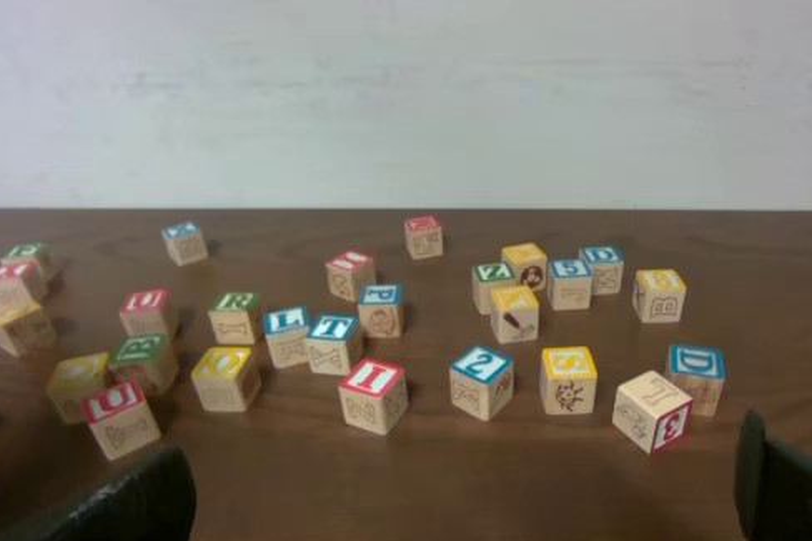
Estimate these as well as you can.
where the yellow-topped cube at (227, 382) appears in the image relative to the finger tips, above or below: above
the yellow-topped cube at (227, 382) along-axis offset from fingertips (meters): 0.209
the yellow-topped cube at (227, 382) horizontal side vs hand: left
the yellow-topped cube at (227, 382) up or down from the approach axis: down
